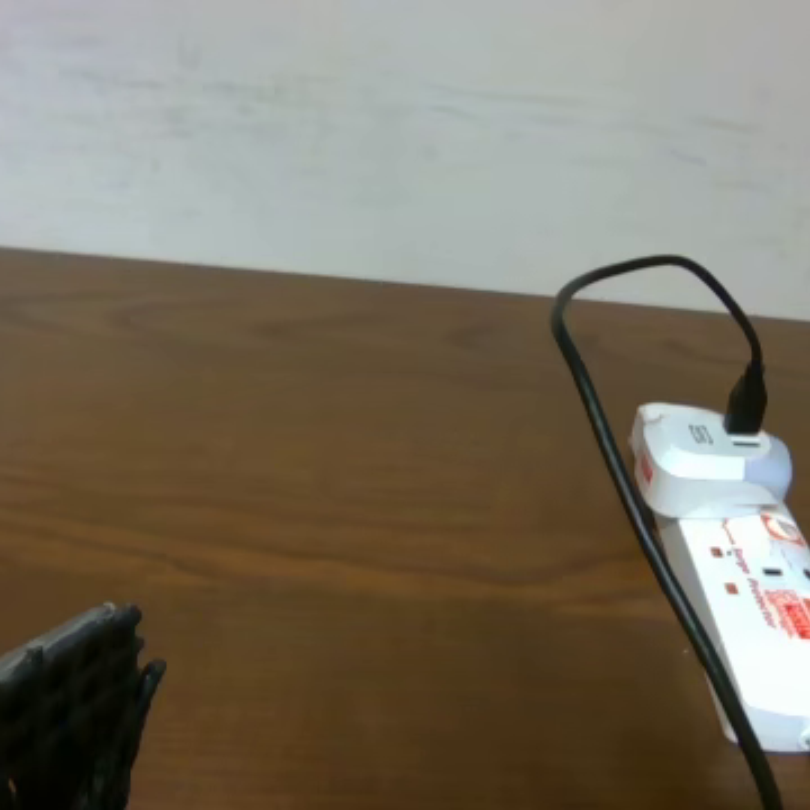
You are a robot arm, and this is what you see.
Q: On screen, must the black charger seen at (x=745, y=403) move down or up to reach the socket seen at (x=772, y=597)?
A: down
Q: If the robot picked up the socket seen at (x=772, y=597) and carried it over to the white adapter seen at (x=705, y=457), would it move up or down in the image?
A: up
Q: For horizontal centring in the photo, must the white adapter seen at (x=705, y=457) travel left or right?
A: left
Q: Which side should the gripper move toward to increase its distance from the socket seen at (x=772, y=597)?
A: left
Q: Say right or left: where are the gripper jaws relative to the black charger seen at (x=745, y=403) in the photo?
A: left
